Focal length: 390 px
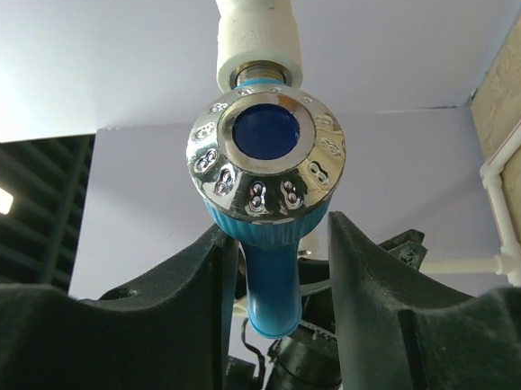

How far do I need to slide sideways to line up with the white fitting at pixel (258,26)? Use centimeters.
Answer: Left: 1.1cm.
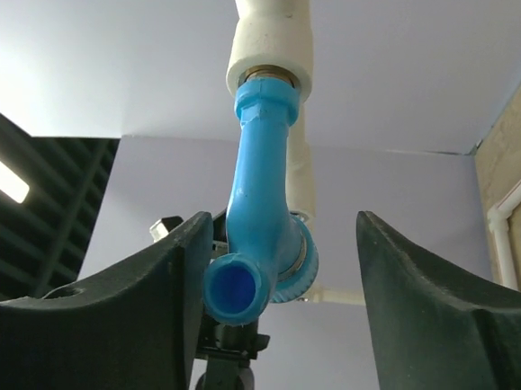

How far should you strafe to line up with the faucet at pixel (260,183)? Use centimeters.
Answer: Left: 0.9cm.
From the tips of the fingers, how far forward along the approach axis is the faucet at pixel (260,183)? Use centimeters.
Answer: Around 0.6cm.
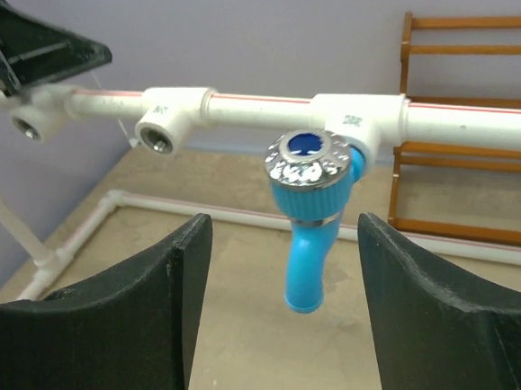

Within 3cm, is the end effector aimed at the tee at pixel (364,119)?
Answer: No.
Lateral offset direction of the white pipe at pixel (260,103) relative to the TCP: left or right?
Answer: Left.
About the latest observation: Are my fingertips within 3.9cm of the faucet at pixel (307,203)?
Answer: Yes.
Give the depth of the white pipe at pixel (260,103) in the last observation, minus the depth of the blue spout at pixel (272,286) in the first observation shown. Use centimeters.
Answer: 16.6cm.
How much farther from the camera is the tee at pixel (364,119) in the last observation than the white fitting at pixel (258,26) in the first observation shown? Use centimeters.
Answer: 8.4cm.
